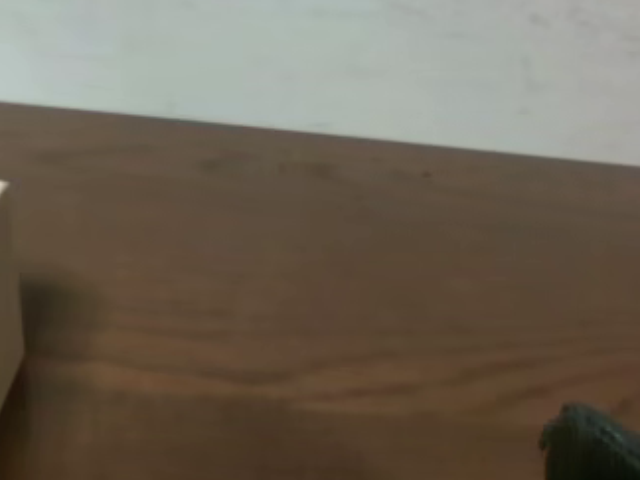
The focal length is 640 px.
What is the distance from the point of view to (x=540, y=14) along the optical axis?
0.58 metres

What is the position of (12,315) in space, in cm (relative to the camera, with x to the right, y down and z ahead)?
(-14.4, 3.5, 28.6)

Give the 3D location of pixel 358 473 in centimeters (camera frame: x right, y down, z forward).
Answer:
(1.6, 10.4, 29.6)

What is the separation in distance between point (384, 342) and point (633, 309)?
181 millimetres

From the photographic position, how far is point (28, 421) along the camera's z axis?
0.28m

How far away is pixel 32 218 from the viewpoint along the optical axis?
0.42 meters

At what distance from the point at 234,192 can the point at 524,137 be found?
1.008 feet

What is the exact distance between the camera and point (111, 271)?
385mm

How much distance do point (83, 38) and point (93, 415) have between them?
0.38 meters

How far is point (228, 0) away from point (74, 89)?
166mm

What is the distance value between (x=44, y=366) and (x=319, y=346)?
147mm

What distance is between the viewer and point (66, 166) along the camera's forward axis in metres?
0.48

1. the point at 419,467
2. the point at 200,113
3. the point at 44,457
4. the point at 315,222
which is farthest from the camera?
the point at 200,113

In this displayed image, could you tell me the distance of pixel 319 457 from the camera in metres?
0.30

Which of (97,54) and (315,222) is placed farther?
(97,54)

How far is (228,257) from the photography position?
418mm

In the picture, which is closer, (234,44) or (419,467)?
(419,467)

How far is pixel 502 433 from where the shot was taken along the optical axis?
333 mm

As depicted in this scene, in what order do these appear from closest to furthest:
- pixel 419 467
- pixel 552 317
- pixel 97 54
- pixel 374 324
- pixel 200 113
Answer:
pixel 419 467 → pixel 374 324 → pixel 552 317 → pixel 97 54 → pixel 200 113

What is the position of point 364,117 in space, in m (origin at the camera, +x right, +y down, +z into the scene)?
(0.040, -0.116, 0.613)

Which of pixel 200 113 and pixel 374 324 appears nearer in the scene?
pixel 374 324

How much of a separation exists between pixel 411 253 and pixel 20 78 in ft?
1.27

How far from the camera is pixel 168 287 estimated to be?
382mm
